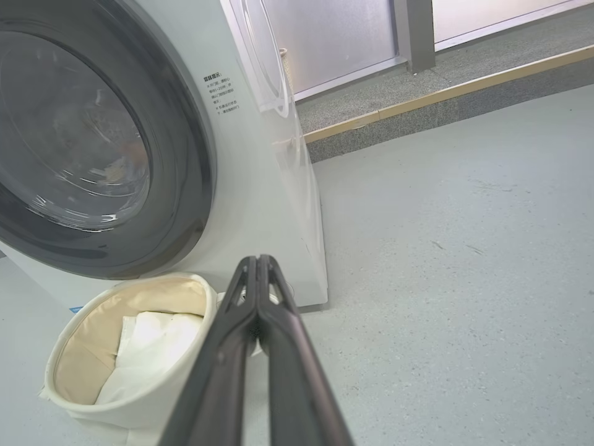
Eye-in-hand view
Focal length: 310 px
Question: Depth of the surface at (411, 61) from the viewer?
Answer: approximately 1.153 m

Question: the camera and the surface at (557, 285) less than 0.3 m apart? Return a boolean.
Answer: false

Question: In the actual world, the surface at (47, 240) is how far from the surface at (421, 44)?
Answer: approximately 1.277 m

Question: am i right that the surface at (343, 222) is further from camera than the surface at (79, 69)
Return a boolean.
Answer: true

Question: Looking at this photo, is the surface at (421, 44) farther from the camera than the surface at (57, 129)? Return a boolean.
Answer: true

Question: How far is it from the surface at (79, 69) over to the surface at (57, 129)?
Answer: approximately 0.155 m

